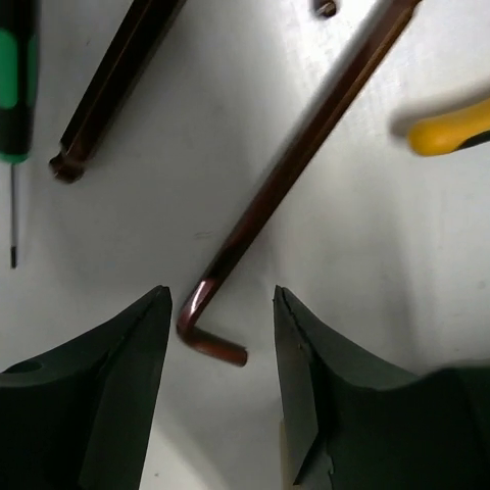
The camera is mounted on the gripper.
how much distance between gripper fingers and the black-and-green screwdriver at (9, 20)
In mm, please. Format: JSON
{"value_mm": 104}
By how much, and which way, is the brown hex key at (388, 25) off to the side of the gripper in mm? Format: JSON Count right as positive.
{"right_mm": 48}
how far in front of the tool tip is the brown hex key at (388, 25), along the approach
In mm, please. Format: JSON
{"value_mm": 38}
